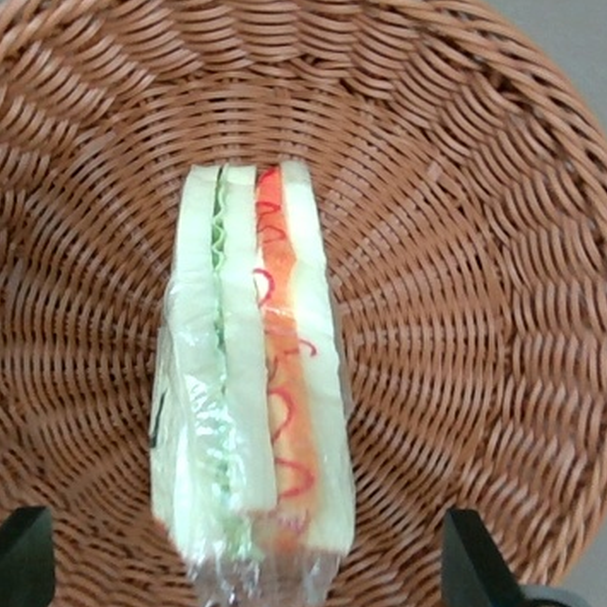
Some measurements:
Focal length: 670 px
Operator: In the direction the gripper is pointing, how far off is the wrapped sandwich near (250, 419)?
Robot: 24 millimetres.
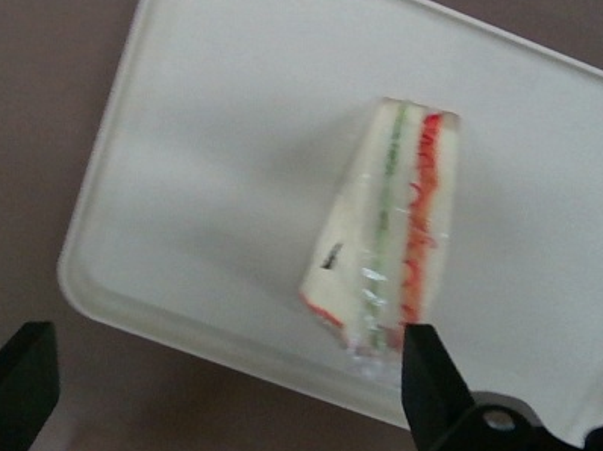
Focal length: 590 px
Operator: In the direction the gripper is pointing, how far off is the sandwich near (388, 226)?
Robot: 152 millimetres.
